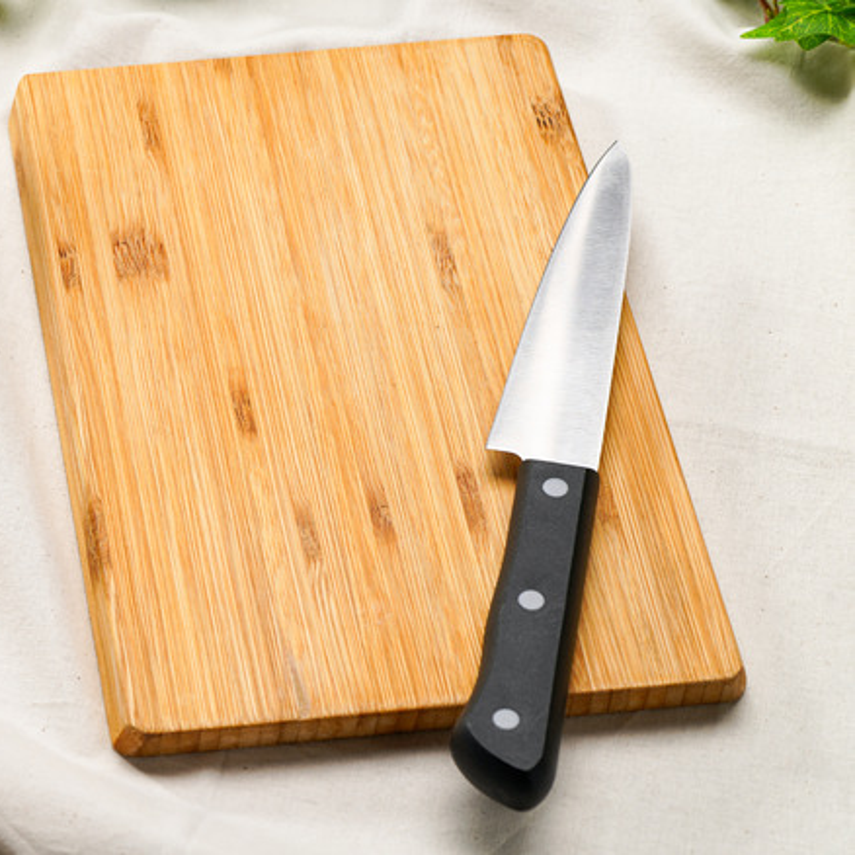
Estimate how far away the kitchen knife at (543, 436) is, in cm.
133.9
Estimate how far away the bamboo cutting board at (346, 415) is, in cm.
138.5
